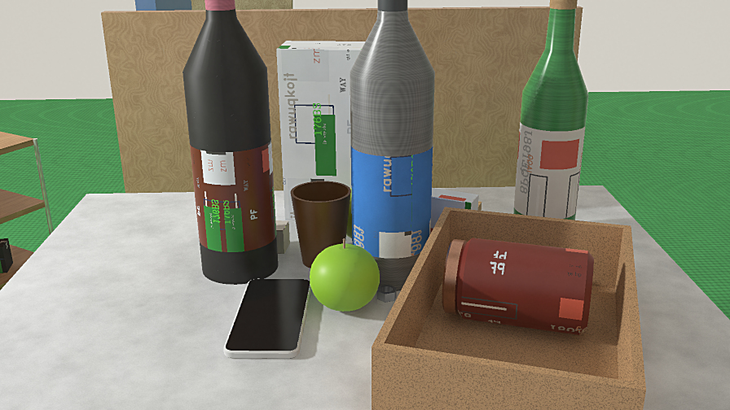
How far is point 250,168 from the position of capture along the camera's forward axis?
784 millimetres

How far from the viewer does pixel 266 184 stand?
0.807 m

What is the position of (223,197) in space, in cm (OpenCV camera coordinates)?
(-15.1, -0.8, 78.8)

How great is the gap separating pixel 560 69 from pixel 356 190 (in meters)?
0.273

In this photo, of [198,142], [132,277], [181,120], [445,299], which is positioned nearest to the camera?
[445,299]

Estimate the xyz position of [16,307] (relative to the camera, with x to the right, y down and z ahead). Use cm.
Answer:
(-36.9, 10.8, 78.3)

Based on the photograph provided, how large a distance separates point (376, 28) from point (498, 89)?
22.92 inches

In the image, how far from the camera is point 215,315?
0.764 m

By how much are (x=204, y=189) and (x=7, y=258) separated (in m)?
1.153

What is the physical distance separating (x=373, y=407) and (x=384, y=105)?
0.298m

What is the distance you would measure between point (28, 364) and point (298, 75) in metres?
0.453

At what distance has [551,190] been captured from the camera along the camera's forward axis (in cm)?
87.7

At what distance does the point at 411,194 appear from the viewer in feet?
2.534

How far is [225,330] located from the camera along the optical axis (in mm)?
736

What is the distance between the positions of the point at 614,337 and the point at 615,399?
7.81 inches

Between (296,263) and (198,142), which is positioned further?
(296,263)

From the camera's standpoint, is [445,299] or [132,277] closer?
[445,299]

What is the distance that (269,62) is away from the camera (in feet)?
4.091

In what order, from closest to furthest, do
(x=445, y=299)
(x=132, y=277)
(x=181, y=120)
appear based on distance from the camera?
(x=445, y=299) < (x=132, y=277) < (x=181, y=120)

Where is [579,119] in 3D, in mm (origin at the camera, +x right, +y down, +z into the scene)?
(247, -99, 852)

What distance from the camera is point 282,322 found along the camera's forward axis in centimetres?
73.4

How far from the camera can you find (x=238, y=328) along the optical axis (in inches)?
28.52

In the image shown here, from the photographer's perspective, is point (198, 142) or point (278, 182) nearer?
point (198, 142)
